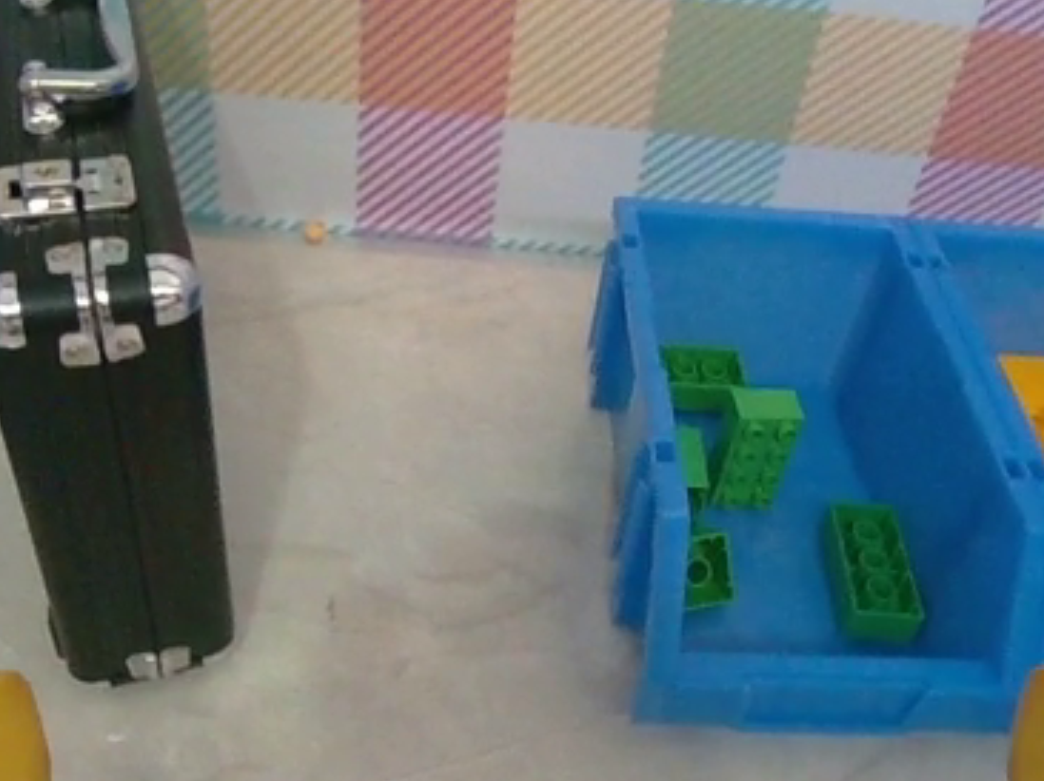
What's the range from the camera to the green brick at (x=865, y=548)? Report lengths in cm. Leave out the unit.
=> 51.9
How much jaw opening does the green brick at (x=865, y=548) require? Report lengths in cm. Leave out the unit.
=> 3.7
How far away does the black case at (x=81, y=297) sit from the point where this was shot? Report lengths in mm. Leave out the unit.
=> 318
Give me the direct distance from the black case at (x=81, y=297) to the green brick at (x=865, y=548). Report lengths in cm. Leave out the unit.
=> 36.8
